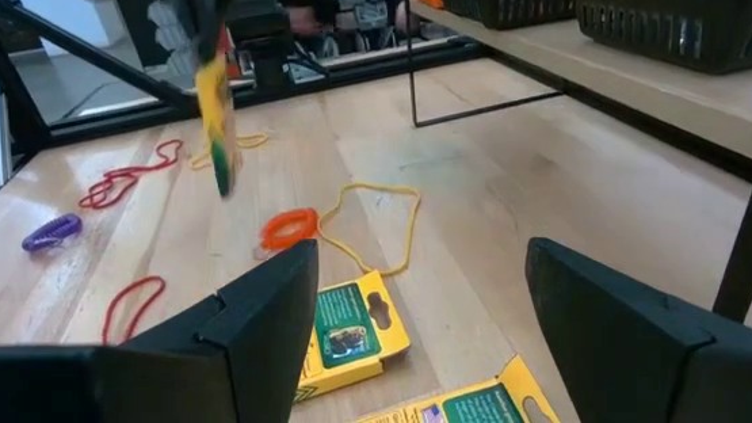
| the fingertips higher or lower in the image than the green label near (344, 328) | higher |
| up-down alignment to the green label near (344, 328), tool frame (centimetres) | down: 12.4 |
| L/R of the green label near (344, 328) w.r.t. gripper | left |
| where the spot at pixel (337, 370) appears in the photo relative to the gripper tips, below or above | below |
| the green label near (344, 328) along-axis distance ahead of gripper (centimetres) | 12.8 |
